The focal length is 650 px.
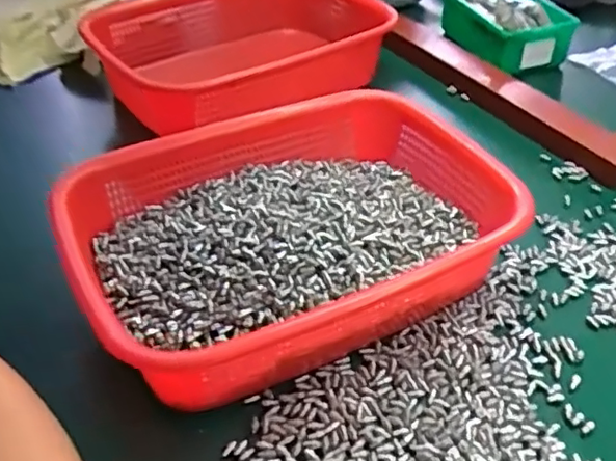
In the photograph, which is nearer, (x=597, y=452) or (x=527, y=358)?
(x=597, y=452)

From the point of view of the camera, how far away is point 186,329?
0.392 metres

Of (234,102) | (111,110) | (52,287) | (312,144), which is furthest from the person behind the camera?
(52,287)

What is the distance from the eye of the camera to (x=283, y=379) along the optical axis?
1.260 ft

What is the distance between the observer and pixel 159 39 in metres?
0.694

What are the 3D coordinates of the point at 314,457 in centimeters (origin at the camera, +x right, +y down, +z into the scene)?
(0.4, 12.5, 35.7)

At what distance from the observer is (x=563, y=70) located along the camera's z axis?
719 mm

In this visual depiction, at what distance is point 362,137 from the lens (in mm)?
537

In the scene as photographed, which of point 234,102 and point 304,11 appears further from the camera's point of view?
point 304,11

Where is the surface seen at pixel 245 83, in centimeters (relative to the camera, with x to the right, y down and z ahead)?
(-5.5, -12.9, 57.1)

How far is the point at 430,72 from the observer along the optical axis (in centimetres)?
71.6

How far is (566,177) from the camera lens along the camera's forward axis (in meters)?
0.564

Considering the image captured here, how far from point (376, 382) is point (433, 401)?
1.41 inches

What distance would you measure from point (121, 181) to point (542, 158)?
366 millimetres

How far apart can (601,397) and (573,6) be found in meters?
0.636

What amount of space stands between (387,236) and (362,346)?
8.5cm

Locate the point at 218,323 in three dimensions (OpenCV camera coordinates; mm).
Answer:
(-54, 56, 392)

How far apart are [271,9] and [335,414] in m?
0.534

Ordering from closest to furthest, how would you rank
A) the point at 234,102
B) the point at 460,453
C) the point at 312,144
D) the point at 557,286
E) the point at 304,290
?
the point at 460,453, the point at 304,290, the point at 557,286, the point at 312,144, the point at 234,102

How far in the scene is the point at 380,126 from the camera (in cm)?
53.3

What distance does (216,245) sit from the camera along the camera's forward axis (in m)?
0.425

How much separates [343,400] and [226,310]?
8.8cm

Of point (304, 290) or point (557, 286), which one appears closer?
point (304, 290)
